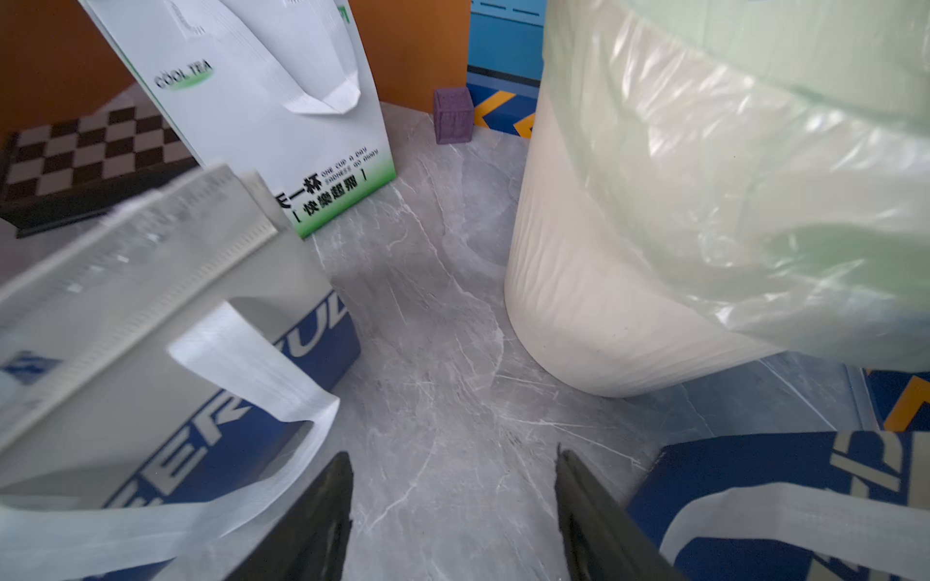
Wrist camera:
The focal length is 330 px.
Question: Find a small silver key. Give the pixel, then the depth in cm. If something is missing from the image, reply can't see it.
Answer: can't see it

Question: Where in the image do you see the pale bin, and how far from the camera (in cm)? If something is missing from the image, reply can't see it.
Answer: (580, 282), 21.7cm

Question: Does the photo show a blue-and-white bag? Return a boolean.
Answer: true

